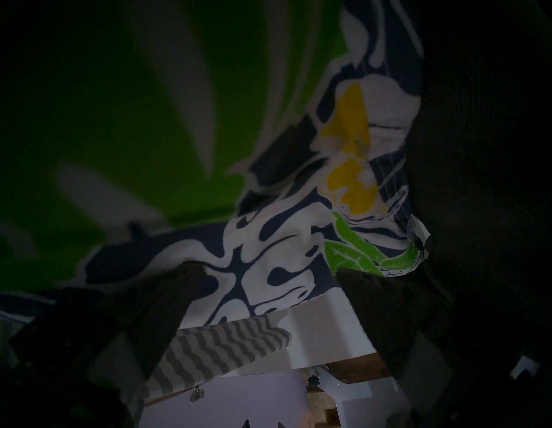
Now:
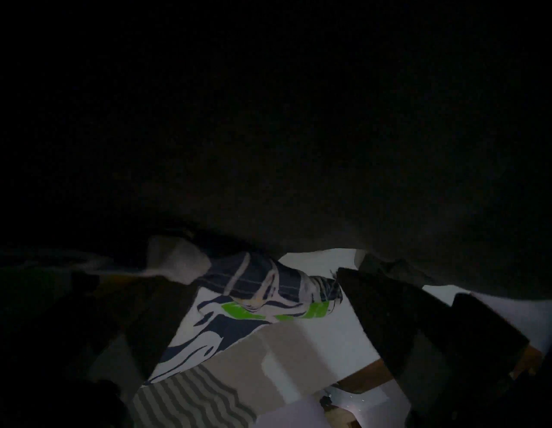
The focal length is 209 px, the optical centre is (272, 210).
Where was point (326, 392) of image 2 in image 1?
[316, 373]
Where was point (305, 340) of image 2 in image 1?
[328, 312]
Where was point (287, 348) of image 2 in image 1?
[308, 315]
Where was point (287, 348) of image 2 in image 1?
[309, 315]
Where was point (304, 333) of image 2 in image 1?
[329, 305]
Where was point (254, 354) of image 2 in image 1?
[273, 313]
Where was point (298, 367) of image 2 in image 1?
[315, 335]
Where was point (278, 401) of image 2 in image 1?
[285, 364]
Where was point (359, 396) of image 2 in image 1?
[346, 385]
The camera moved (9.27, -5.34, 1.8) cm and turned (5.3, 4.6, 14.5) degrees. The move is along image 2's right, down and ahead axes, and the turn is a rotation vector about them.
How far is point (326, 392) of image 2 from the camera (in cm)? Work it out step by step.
Same point in image 1: (316, 373)
Lens distortion: too large to triangulate
Depth by eye ~ 91.3 cm
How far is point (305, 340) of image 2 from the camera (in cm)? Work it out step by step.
Same point in image 1: (328, 312)
Lens distortion: too large to triangulate
Depth by eye ~ 51.4 cm
